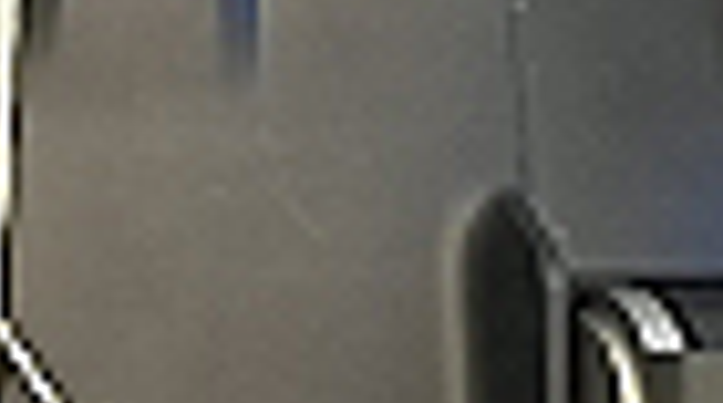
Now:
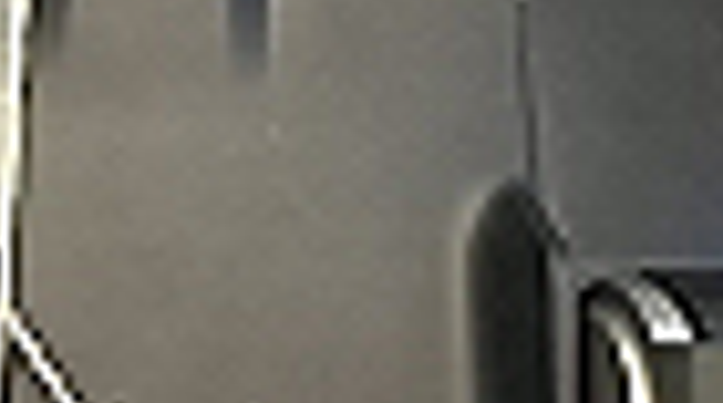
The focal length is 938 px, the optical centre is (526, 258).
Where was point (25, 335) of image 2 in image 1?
[15, 345]
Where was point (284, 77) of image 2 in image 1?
[274, 85]
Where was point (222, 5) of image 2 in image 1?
[212, 13]
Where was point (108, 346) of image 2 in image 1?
[98, 355]
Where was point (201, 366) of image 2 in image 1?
[192, 375]
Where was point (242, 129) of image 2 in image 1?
[233, 137]
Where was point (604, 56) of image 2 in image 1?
[595, 63]
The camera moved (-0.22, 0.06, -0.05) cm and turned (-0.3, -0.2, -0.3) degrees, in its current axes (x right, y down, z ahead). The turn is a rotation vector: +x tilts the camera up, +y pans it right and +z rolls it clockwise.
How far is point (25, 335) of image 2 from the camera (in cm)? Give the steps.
In image 1: (15, 345)
Lens distortion: small
Corrected for the turn = (15, 345) rotated by (0.3, 0.2, 0.3) degrees = (19, 337)
Disparity in x = 19 - 25 = -6 px, too small to triangulate
Depth: about 37.9 cm
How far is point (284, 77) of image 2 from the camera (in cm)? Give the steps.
In image 1: (274, 85)
Lens distortion: small
Corrected for the turn = (274, 85) rotated by (0.3, 0.2, 0.3) degrees = (278, 79)
Disparity in x = 278 - 284 = -6 px, too small to triangulate
Depth: about 42.9 cm
